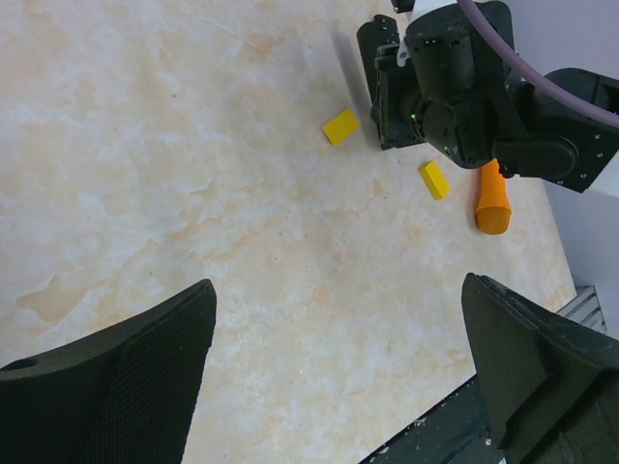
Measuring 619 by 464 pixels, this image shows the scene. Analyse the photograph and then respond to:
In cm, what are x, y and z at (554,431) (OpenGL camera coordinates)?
(5.2, -4.2, -8.4)

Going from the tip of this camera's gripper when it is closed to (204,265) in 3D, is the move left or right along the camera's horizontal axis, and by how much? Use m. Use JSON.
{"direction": "left", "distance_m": 0.105}

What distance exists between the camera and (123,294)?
1.122 ft

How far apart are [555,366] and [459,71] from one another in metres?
0.255

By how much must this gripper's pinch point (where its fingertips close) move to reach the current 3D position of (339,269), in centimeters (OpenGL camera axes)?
(2.1, -2.2, -31.1)

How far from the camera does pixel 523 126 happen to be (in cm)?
28.5

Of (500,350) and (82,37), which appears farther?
(82,37)

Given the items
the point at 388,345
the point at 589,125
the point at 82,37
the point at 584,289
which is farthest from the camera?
the point at 584,289

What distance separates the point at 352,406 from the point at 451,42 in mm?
354

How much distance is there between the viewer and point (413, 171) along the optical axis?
21.90 inches

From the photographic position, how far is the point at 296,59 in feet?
1.585

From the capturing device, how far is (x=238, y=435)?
1.206 feet

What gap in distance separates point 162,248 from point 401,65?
10.76 inches

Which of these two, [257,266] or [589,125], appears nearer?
[589,125]

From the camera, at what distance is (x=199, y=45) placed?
42.0cm

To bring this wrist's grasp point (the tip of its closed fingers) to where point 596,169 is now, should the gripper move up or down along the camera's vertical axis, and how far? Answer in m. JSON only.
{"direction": "up", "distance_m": 0.064}

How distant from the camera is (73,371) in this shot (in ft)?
0.237

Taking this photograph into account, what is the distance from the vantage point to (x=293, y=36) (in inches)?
19.19

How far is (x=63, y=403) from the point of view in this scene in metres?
0.068

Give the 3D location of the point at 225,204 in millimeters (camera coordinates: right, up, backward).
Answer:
(-78, 26, -403)

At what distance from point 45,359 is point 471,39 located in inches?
11.62

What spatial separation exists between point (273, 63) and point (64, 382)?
0.447 meters

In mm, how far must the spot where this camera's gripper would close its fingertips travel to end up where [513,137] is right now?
218

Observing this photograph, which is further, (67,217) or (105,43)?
(105,43)

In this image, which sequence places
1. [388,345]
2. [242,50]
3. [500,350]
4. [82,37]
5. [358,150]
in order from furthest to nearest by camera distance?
[358,150], [388,345], [242,50], [82,37], [500,350]

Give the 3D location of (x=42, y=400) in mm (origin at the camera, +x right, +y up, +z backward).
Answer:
(-39, -24, -63)

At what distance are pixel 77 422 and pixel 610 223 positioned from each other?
34.96 inches
